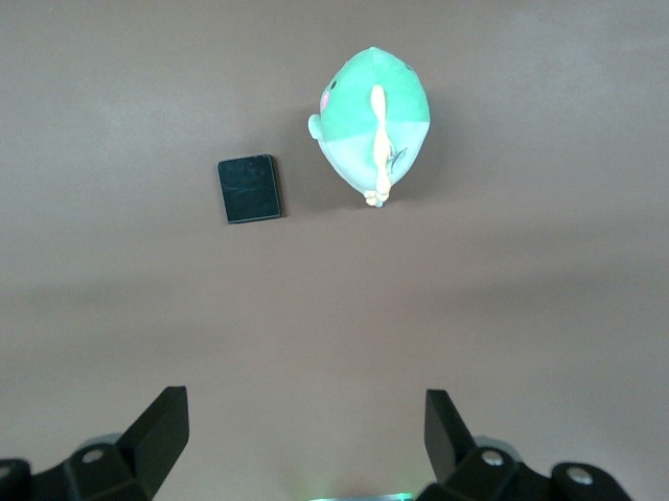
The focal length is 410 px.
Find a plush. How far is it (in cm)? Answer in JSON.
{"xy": [370, 125], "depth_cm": 34.7}
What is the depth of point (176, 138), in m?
0.53
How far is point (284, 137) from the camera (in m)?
0.53
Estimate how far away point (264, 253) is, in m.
0.56
